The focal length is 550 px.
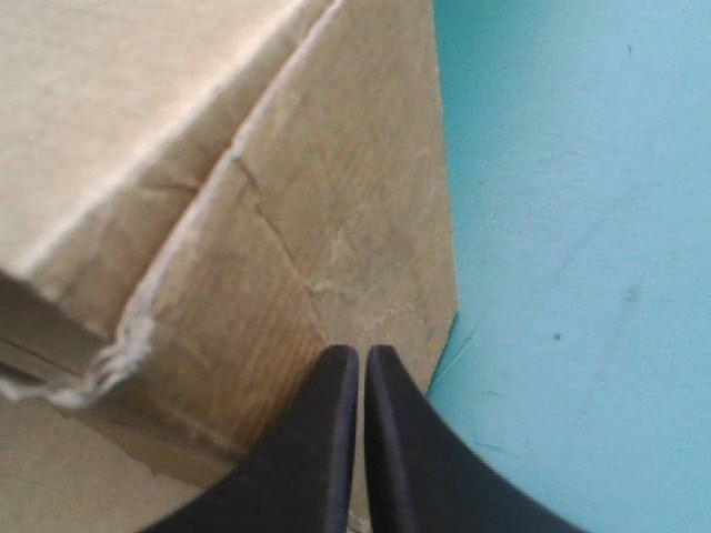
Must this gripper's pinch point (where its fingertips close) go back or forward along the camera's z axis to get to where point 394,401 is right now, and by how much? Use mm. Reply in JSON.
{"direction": "back", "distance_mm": 29}

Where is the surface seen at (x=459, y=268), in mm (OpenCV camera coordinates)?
(50, 13, 263)

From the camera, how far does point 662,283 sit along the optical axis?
0.791 ft

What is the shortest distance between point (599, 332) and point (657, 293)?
0.101 ft

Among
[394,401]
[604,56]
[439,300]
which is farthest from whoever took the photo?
[604,56]

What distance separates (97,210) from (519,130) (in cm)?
26.0

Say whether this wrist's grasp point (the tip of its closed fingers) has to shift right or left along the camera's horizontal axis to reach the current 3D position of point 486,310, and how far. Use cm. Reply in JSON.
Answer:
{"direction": "right", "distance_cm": 5.9}

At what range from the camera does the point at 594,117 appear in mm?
284

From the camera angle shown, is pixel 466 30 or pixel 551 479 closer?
pixel 551 479

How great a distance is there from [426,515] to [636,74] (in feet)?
0.955

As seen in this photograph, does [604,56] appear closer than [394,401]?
No

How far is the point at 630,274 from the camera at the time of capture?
246mm

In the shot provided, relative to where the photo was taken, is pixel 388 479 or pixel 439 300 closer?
pixel 388 479

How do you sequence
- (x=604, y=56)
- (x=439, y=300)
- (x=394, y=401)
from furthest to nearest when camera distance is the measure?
(x=604, y=56), (x=439, y=300), (x=394, y=401)

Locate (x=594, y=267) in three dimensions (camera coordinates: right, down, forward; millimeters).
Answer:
(109, 12, 250)

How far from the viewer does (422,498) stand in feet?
0.217

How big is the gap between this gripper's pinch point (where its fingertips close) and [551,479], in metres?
0.136

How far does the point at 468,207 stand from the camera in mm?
277

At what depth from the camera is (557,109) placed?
291mm

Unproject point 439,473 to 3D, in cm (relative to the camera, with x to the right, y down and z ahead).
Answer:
(1.1, 3.1, 7.3)

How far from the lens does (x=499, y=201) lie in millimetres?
275

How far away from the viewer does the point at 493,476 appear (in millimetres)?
73

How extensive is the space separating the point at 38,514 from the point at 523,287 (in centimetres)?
24.4

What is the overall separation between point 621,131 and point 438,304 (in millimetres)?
143

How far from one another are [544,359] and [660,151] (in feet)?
0.391

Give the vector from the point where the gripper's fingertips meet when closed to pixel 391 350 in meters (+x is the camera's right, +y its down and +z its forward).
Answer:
(0.006, -0.009, -0.007)

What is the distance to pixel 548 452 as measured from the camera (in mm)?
221
